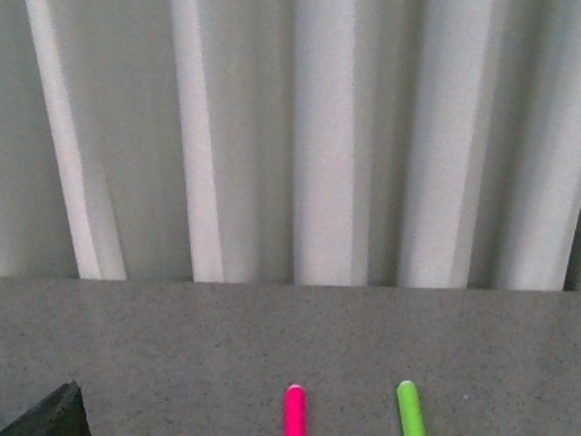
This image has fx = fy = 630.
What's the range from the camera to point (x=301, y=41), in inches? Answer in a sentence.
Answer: Looking through the camera, point (x=301, y=41) is about 21.9 in away.
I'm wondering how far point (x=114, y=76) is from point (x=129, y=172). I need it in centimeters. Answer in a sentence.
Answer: The segment joining point (x=129, y=172) and point (x=114, y=76) has a length of 9.5 cm.
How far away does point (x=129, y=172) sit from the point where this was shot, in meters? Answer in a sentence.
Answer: The z-distance from the camera to point (x=129, y=172) is 0.628 m.
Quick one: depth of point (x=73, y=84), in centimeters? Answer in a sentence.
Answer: From the lens, point (x=73, y=84) is about 55.8 cm away.
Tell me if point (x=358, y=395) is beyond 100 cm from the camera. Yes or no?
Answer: No
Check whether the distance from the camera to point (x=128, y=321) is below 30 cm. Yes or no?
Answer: No
